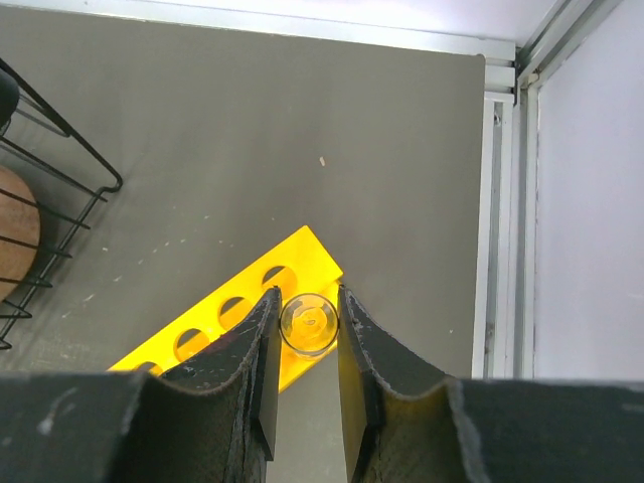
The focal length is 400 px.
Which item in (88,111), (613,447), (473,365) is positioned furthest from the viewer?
(88,111)

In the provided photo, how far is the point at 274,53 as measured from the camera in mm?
375

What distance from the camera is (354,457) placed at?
0.091 metres

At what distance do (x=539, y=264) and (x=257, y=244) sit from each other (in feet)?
0.856

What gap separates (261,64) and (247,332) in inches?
13.26

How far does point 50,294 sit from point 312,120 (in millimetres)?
271

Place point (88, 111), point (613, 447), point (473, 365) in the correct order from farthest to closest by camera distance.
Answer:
point (88, 111), point (473, 365), point (613, 447)

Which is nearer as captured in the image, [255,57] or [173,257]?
[173,257]

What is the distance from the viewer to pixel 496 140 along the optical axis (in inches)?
14.81

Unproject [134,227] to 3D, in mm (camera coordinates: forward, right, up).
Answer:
(340, -163, 15)

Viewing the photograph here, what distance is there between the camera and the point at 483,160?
36.4 centimetres

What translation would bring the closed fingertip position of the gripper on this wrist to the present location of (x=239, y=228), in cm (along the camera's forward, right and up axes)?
(19.1, -6.7, 3.4)

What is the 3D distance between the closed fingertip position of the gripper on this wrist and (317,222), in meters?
0.197

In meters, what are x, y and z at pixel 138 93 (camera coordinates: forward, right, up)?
(0.366, -0.172, 0.142)

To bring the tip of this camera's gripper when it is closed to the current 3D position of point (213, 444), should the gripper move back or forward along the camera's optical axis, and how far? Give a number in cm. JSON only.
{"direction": "back", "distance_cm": 9.4}

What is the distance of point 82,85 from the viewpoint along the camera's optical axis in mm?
367

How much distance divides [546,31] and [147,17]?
1.257ft

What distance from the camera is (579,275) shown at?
1.015ft

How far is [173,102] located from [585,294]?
38.6 centimetres

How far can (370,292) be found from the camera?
0.331 m

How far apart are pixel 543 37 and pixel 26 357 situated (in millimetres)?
538

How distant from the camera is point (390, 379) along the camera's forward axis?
0.070m

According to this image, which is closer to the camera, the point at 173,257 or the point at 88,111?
the point at 173,257

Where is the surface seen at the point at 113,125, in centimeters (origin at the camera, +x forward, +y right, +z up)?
(35.9, -19.2, 11.0)

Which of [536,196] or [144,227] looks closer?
[144,227]

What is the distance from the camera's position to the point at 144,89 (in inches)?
14.43

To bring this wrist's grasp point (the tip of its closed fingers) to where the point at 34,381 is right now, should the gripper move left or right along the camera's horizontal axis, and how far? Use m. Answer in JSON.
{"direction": "left", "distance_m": 0.022}
